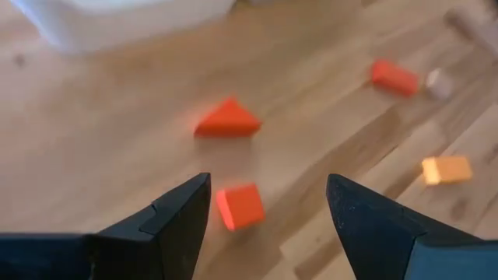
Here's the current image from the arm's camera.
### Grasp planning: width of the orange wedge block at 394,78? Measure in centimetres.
3.1 cm

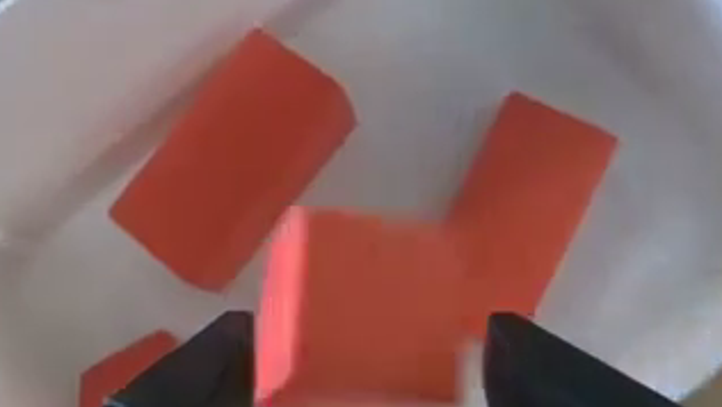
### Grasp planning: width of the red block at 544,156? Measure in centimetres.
3.0 cm

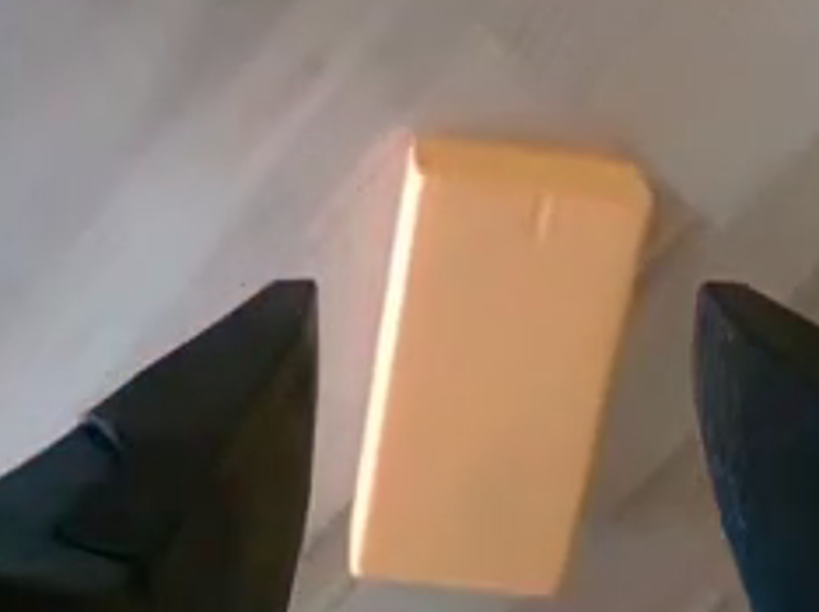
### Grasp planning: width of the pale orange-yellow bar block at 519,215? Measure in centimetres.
2.9 cm

